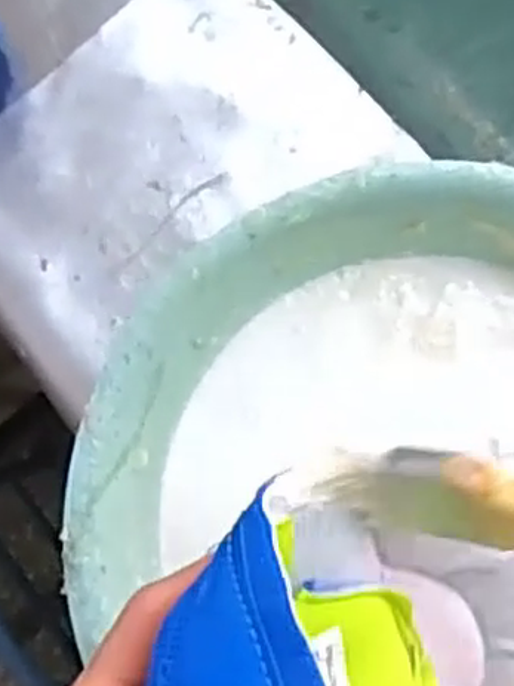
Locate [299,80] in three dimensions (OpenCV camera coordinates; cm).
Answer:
(2.5, -15.1, 56.4)

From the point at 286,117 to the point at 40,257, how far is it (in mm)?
162

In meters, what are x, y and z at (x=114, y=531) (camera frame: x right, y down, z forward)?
(-0.063, 0.084, 0.436)

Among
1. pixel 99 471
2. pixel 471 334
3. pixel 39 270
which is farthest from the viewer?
pixel 39 270

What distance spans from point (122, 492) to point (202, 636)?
17.7 cm

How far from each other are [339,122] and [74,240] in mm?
166

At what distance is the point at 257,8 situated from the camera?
22.59 inches

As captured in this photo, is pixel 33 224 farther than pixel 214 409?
Yes

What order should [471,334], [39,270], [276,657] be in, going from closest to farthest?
[276,657] → [471,334] → [39,270]

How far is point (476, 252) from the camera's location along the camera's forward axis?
46.3 centimetres

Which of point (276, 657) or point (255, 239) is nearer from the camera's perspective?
point (276, 657)

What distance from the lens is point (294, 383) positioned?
0.484m

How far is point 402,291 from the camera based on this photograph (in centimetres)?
48.7

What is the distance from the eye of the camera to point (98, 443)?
1.402ft

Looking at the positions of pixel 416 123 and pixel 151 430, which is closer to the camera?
pixel 151 430

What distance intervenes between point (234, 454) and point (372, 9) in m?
0.286

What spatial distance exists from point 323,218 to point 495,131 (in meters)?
0.188

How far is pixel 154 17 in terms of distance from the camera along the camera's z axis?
57.8 centimetres

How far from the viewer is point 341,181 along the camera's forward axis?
0.430 m

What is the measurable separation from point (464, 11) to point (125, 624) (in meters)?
0.423

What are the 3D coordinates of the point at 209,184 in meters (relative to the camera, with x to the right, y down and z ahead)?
(-0.027, -0.091, 0.562)

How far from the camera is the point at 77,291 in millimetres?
560

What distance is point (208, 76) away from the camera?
57.1 cm
